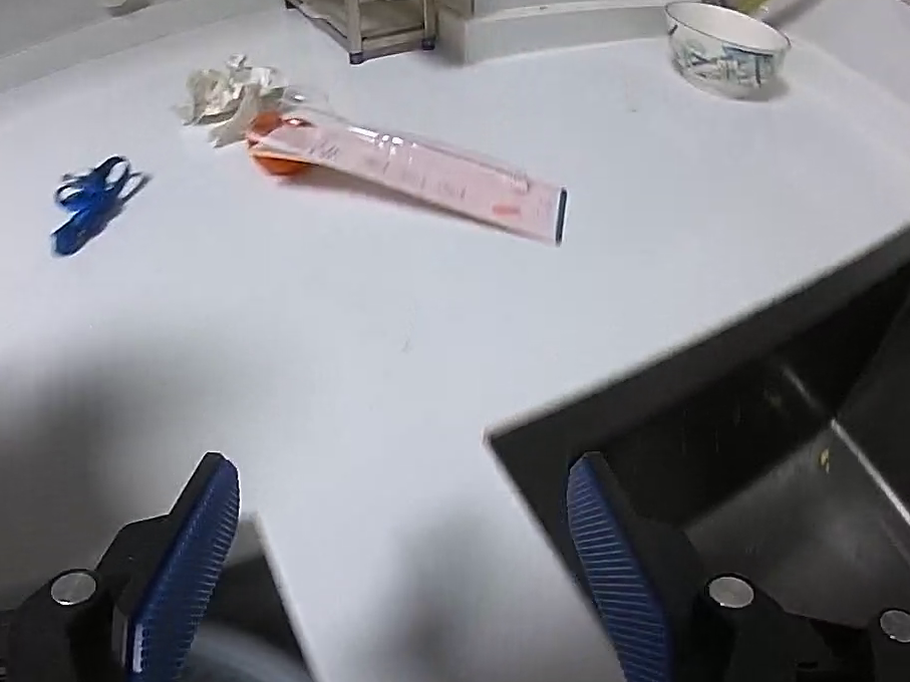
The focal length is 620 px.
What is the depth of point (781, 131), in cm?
42.1
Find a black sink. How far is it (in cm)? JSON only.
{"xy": [901, 442], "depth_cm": 38.2}
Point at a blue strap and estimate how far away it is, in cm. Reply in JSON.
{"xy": [89, 201], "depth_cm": 35.5}
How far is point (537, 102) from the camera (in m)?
0.442
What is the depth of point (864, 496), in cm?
40.3
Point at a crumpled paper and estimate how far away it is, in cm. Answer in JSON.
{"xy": [228, 97], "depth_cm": 40.2}
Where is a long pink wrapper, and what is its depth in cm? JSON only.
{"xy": [450, 176], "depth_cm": 34.1}
